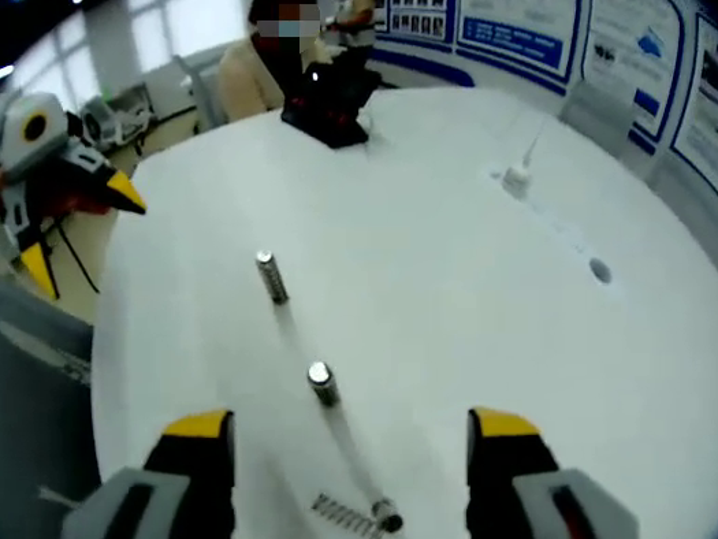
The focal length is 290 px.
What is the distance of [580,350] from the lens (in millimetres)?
208

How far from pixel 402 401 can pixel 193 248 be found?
0.919 feet

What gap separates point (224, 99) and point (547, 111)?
2080 mm

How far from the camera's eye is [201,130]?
2.407 metres

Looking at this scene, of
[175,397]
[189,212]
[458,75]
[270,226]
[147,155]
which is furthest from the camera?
[147,155]

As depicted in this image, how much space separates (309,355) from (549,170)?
50.7cm

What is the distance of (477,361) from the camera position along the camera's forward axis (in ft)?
0.692

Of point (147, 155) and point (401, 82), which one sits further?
point (401, 82)

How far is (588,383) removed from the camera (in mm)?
185

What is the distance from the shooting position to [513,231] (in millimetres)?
310

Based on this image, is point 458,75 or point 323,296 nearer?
point 323,296

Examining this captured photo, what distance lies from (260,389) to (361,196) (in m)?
0.251

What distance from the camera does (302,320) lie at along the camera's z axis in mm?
239

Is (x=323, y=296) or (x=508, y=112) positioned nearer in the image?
(x=323, y=296)

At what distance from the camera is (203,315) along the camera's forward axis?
24.2 cm

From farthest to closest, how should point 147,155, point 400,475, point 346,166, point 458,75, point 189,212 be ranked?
1. point 147,155
2. point 458,75
3. point 346,166
4. point 189,212
5. point 400,475

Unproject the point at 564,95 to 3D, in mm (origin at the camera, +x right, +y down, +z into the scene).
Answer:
(1427, -1223, 1334)

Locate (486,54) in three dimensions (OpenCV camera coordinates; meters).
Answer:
(1.070, -1.808, 1.725)

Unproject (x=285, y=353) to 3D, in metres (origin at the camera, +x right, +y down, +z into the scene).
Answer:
(-0.059, 0.068, 0.219)

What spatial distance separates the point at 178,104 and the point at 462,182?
431.9 cm

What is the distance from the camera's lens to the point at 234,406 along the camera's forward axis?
7.41 inches

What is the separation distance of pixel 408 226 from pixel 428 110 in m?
0.431

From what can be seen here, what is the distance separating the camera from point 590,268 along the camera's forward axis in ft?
0.895
